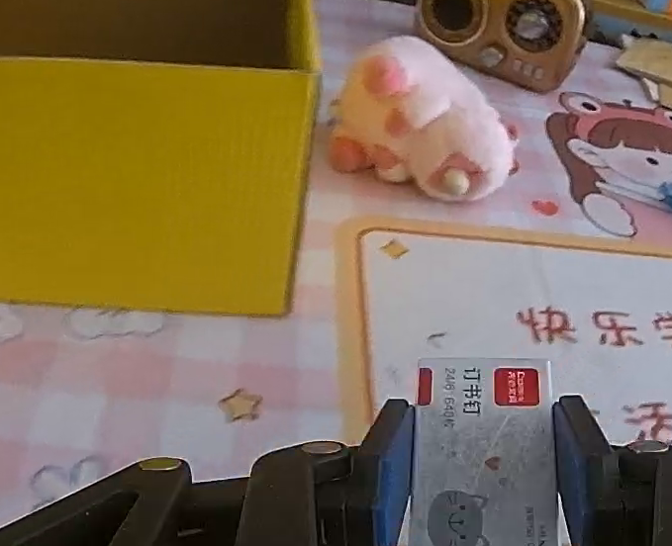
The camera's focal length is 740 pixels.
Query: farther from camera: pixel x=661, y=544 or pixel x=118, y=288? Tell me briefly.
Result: Pixel x=118, y=288 is further.
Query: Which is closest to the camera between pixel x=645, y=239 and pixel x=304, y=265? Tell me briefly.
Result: Pixel x=304, y=265 is nearer.
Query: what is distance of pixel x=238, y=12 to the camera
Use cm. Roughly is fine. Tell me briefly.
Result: That's 45 cm.
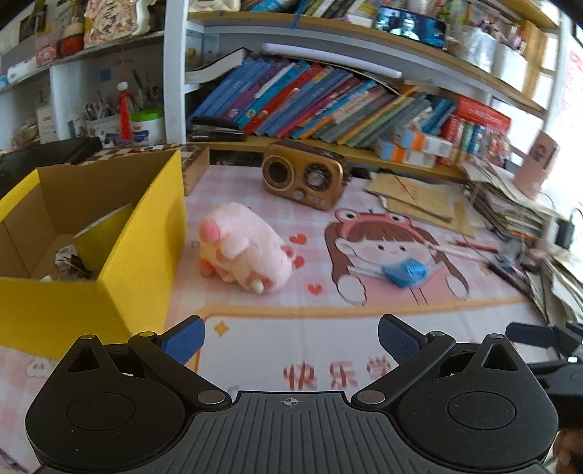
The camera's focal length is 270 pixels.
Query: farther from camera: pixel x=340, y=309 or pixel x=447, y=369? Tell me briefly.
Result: Pixel x=340, y=309 is further.
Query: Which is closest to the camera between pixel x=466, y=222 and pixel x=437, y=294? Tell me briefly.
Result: Pixel x=437, y=294 is nearer.
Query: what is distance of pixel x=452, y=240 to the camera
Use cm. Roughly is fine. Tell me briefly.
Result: That's 42 cm.
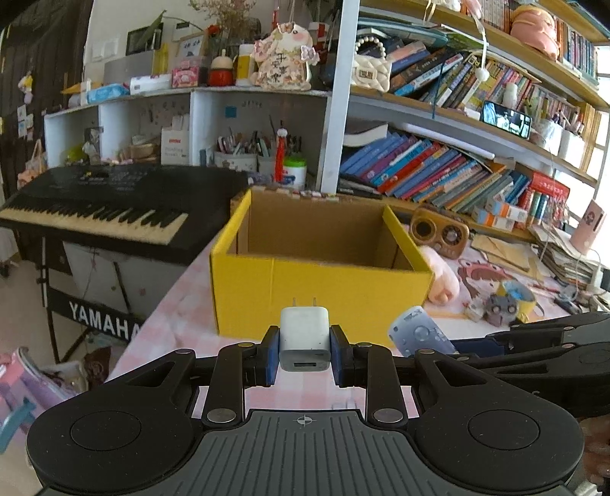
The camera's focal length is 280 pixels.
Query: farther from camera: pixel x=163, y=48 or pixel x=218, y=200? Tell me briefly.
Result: Pixel x=163, y=48 is further.
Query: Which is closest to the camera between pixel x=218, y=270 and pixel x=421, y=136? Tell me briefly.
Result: Pixel x=218, y=270 is nearer.
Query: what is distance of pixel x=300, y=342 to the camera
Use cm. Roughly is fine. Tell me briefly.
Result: That's 13 cm.
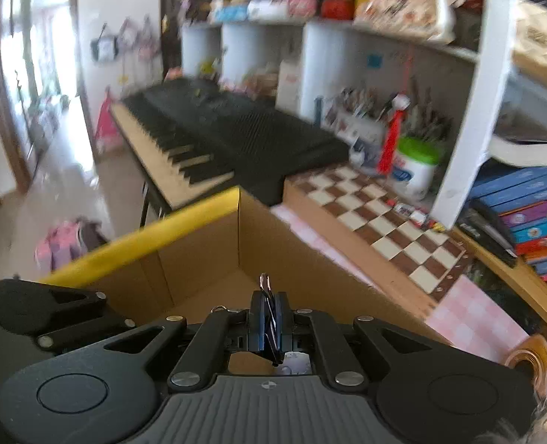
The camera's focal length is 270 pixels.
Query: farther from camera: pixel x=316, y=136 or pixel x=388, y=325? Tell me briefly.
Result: Pixel x=316, y=136 is further.
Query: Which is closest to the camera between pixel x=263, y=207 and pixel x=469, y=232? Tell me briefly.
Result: Pixel x=263, y=207 is nearer.
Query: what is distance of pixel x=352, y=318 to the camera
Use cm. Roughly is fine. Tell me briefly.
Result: That's 21 cm.
